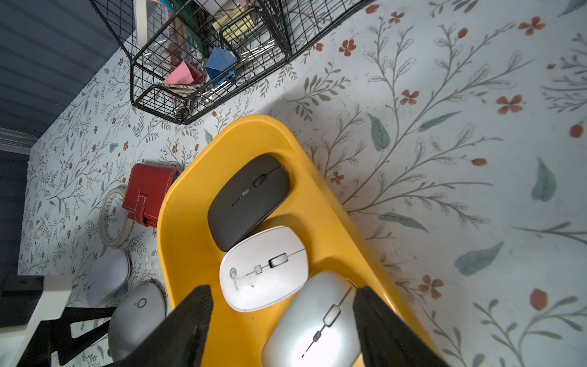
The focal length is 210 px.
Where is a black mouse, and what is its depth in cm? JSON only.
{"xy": [255, 191], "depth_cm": 20.2}
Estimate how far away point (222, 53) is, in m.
0.251
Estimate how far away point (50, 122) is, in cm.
61.9
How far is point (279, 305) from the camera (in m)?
0.196
